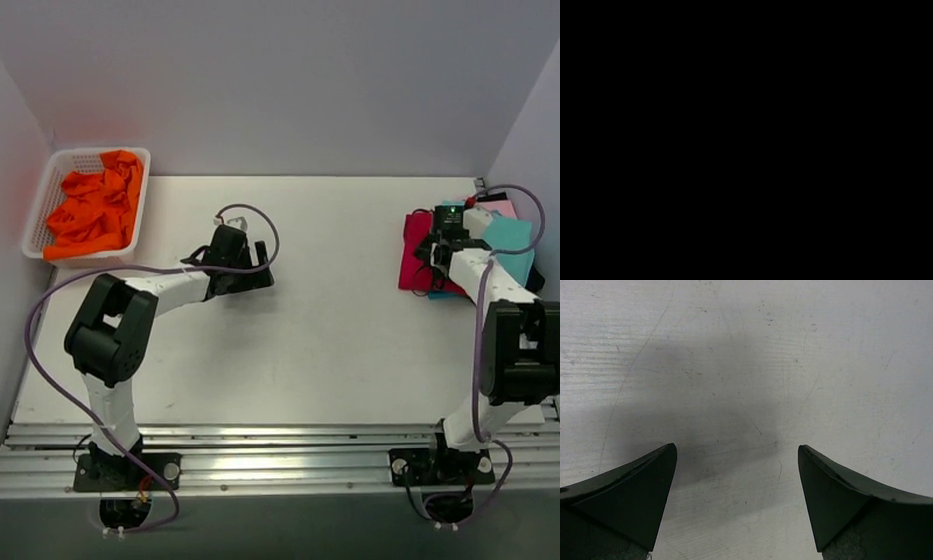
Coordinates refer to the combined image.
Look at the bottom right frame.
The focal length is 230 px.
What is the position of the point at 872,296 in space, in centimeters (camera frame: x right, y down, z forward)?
(10.6, -10.6, 19.0)

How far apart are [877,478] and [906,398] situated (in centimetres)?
8.8

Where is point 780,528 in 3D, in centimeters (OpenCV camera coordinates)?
(3.2, 9.5, 20.5)

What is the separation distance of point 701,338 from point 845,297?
123mm

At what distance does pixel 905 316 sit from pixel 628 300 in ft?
0.754

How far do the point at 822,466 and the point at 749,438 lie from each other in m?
0.078

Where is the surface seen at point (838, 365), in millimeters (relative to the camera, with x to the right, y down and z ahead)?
(79, -48, 192)

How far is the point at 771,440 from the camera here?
0.182 m

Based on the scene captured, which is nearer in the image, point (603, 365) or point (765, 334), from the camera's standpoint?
point (603, 365)

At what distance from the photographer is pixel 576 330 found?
0.403 feet

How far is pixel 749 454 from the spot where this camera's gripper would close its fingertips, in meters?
0.030

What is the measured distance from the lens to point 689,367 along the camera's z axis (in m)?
0.148

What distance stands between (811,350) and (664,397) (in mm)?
116

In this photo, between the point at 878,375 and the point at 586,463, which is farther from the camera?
the point at 878,375

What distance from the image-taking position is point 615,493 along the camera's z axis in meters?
0.080

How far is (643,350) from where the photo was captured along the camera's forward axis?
0.137 metres

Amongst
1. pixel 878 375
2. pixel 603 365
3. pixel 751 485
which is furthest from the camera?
pixel 878 375

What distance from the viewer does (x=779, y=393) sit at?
177 mm

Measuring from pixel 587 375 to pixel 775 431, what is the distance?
13.0 centimetres

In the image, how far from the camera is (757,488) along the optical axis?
18.6cm

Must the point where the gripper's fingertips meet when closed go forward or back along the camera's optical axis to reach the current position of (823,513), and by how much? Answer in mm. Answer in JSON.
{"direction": "back", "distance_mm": 48}

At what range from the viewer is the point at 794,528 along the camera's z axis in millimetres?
211

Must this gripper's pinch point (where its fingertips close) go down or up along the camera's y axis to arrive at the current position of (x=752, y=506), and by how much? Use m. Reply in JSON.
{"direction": "down", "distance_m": 0.052}

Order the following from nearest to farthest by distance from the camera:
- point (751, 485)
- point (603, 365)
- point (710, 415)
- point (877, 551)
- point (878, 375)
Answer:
1. point (877, 551)
2. point (603, 365)
3. point (710, 415)
4. point (751, 485)
5. point (878, 375)

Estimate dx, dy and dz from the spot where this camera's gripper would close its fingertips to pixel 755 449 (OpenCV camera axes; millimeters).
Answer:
(13, 4, 29)

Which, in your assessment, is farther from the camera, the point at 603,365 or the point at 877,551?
the point at 603,365

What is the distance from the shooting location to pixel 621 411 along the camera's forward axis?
13.9 cm
